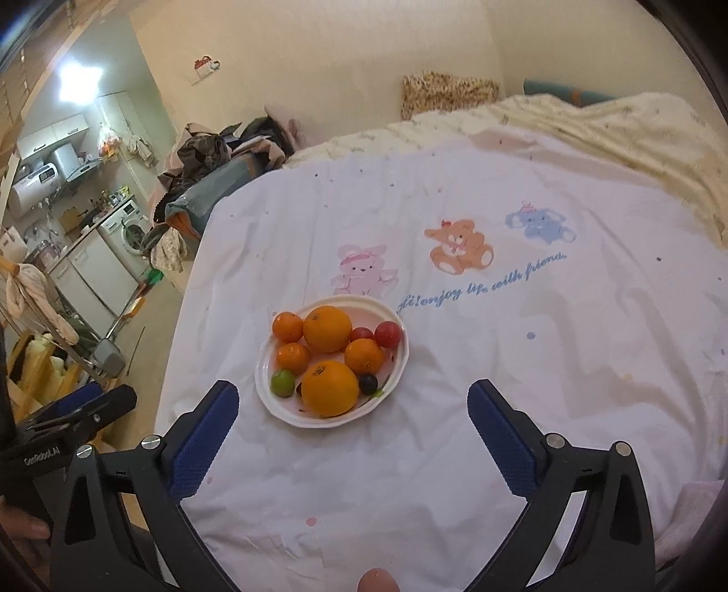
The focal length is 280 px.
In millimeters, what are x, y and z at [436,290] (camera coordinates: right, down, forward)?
(115, -17, 375)

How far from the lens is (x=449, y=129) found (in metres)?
0.865

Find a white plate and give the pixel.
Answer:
(395, 366)

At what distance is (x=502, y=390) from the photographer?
24.5cm

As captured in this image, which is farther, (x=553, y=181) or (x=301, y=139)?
(x=301, y=139)

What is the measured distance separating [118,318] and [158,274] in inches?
24.13

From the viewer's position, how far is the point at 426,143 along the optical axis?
0.843 meters

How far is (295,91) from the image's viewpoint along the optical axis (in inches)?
48.64

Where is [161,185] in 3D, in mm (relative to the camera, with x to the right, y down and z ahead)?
(-655, -401, 734)

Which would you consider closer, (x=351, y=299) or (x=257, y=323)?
(x=351, y=299)

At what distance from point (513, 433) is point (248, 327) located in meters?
0.422

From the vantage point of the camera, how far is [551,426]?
7.68 inches

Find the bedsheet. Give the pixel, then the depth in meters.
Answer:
(500,364), 0.265 meters

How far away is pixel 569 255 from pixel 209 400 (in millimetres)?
445

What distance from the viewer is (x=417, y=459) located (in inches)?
9.04

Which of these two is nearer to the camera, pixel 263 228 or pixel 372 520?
pixel 372 520

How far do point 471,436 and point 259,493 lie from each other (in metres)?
0.224

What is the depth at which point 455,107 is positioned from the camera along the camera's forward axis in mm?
1277

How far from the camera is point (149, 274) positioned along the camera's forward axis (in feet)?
7.456
